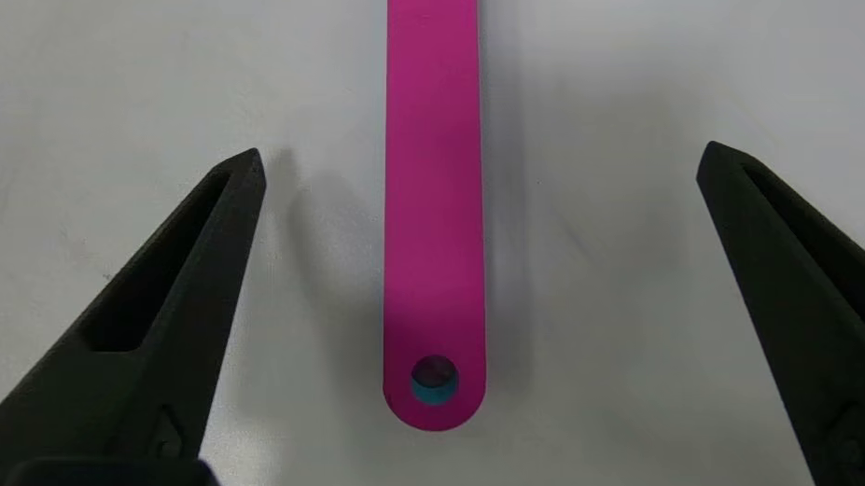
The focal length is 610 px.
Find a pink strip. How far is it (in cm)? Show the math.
Location: (433, 80)
Opposite edges: (386, 139), (481, 139)
Size in the image = 481 - 386 = 95 px
True size: about 2.0 cm
Distance from the camera = focal length * true size / size in the image = 610 * 2.0 / 95 = 12.8 cm
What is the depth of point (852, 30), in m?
0.15
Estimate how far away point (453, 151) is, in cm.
12.6
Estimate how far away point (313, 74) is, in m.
0.15
